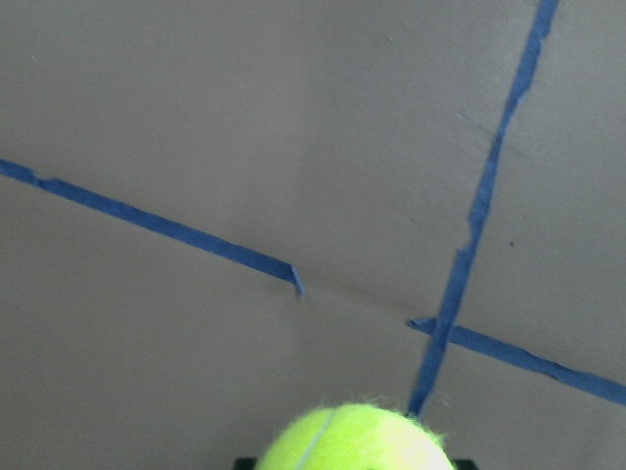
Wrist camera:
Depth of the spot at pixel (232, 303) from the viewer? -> Around 26.8 centimeters
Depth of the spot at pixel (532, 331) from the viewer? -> Around 24.5 centimeters
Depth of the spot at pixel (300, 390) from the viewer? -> Around 25.7 centimeters
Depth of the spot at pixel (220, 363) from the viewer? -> Around 26.5 centimeters
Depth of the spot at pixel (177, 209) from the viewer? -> Around 27.9 centimeters
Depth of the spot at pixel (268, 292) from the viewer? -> Around 26.6 centimeters
